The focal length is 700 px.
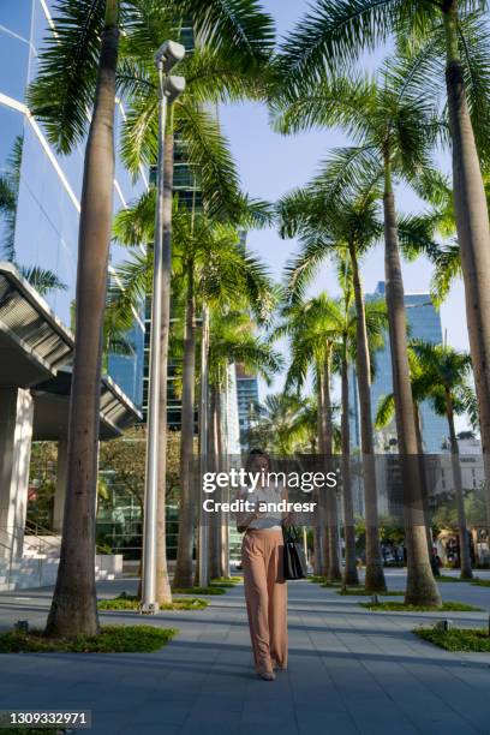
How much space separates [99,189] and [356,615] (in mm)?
8647

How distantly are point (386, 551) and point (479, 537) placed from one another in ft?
40.7

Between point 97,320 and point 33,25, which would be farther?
point 33,25

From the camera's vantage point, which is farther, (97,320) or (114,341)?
(114,341)

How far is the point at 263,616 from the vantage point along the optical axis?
20.2ft

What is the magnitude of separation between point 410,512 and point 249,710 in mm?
10018

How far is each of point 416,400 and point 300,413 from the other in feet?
51.8

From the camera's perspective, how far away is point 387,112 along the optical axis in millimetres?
15898

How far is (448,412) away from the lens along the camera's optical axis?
35.2m

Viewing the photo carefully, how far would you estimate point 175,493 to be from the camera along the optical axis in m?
42.3

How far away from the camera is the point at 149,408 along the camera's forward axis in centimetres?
1143

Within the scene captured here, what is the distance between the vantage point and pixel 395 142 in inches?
630

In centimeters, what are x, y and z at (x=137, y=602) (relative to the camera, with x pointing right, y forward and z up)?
(-214, 1398, -467)

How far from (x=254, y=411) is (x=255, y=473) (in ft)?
182

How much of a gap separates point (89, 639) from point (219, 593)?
1285cm

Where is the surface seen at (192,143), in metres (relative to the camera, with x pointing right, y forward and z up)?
(-1.25, 16.88, 5.37)

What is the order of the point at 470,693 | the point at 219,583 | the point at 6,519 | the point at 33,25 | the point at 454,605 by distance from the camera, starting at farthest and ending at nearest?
1. the point at 219,583
2. the point at 6,519
3. the point at 33,25
4. the point at 454,605
5. the point at 470,693

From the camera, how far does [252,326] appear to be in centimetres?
3200

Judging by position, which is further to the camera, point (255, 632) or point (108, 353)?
point (108, 353)

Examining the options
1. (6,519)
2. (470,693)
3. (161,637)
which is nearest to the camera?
(470,693)

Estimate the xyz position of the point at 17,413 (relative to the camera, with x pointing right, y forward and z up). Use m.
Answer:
(-7.57, 23.41, -1.54)

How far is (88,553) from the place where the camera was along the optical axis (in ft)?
27.9

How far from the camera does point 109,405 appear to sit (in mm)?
29438
